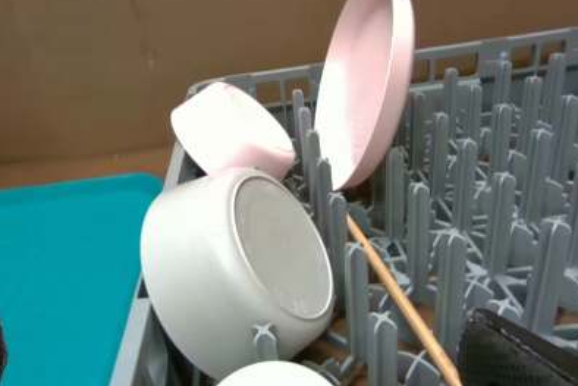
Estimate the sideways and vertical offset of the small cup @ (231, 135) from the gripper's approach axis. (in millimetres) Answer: Left by 1 mm, then down by 69 mm
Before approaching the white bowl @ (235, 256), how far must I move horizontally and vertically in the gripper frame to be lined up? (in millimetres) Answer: Right by 2 mm, then down by 60 mm
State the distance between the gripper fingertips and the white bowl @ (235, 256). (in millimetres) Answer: Around 123 mm
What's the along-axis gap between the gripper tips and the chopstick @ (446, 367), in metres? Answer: Around 0.101 m
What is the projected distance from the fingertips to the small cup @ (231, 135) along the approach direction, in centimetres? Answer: Around 27.8 cm
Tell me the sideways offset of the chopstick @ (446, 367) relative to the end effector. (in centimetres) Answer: Right by 10.9 cm
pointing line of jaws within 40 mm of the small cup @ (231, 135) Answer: Nope
